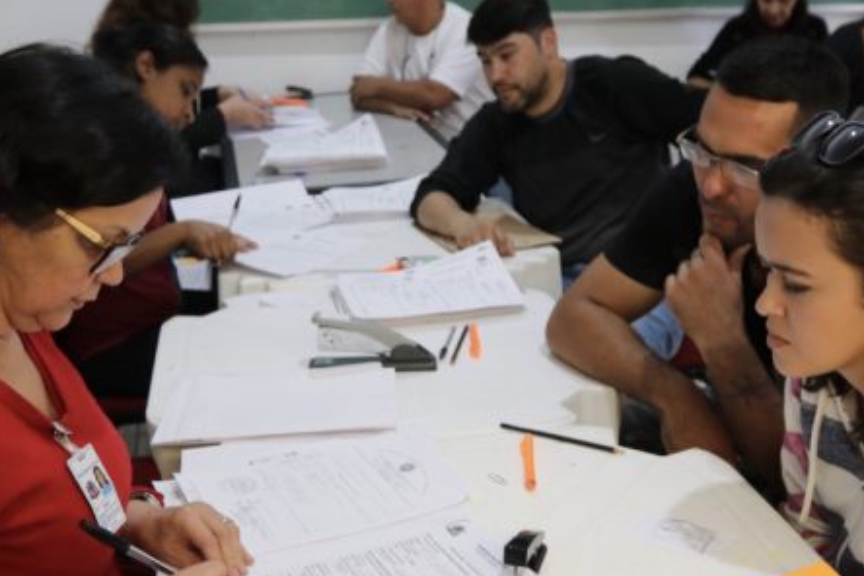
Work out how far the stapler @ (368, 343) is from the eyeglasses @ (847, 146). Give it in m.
I'd say 0.76 metres.
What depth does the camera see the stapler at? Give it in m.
Looks like 1.91 metres.
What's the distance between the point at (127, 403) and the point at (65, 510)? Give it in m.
Approximately 1.17 metres.
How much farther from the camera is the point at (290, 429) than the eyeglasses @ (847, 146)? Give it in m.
Just about 0.31 metres.
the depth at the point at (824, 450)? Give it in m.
1.50 metres, roughly.
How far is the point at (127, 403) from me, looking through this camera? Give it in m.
About 2.51 metres from the camera.
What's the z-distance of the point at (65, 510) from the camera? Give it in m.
Close to 1.36 metres.
